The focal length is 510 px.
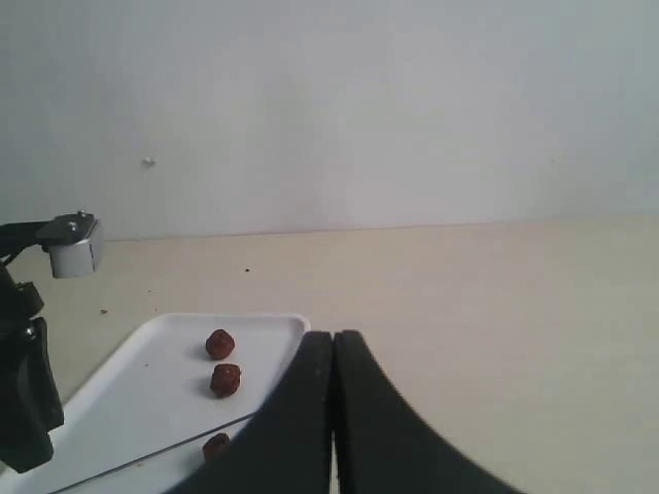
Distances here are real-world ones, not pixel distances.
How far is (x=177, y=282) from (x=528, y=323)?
394 millimetres

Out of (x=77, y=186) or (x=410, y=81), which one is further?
(x=77, y=186)

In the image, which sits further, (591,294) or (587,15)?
(587,15)

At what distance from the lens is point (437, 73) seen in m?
0.600

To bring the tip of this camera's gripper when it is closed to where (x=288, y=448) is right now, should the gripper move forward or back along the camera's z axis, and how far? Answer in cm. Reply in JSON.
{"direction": "back", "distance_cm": 4.9}

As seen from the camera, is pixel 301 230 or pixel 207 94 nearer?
pixel 207 94

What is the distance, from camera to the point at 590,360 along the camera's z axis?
1.368ft

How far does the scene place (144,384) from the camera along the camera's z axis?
0.444 metres

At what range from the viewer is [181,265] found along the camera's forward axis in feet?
2.143

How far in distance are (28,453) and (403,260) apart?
0.422 metres

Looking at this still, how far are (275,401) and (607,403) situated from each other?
0.374m

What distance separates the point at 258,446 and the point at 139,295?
0.564 metres

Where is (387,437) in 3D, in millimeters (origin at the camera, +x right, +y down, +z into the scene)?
(9, 31, 74)

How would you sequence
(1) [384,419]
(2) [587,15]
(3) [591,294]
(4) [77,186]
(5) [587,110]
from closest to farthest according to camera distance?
(1) [384,419] < (3) [591,294] < (2) [587,15] < (5) [587,110] < (4) [77,186]

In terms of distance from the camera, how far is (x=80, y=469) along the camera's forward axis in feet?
1.207

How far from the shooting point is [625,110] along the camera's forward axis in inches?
23.04

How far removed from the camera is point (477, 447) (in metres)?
0.352

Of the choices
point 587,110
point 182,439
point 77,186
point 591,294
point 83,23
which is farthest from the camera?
point 77,186

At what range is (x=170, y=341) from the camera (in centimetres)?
49.8

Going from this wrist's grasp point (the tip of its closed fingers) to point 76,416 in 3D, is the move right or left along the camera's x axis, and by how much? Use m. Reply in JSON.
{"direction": "left", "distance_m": 0.206}

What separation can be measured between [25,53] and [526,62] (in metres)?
0.630

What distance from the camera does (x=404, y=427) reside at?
77mm

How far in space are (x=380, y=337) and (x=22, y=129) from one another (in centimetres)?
59.5

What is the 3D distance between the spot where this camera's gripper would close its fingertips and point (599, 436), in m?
0.314

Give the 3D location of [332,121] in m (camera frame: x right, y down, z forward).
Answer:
(0.006, -0.133, 0.648)

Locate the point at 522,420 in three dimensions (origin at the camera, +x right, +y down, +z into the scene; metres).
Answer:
(0.141, 0.140, 0.369)

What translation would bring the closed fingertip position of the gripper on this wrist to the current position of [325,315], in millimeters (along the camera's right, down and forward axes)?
(-3, 56, 389)
